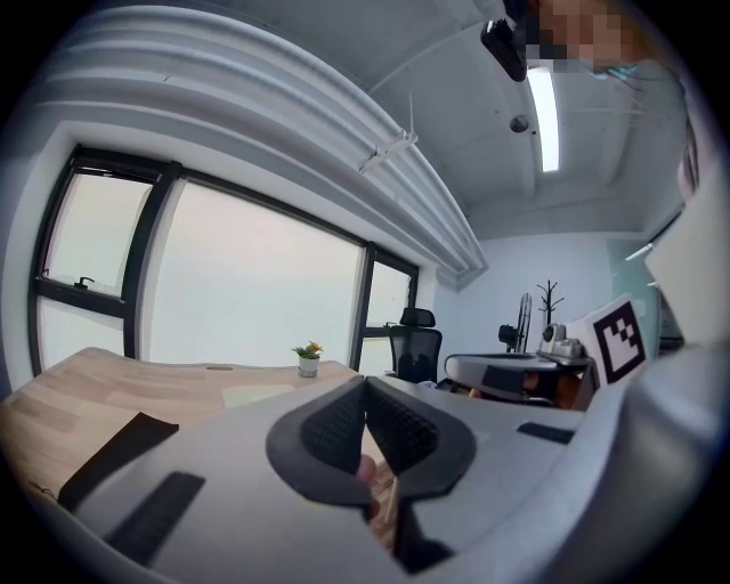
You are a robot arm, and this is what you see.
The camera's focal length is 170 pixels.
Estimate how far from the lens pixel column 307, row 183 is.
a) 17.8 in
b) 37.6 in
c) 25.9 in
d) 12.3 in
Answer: b
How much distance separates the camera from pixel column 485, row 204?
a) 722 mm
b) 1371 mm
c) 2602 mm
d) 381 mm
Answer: c
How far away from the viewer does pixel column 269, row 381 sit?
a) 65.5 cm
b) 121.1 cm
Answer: a
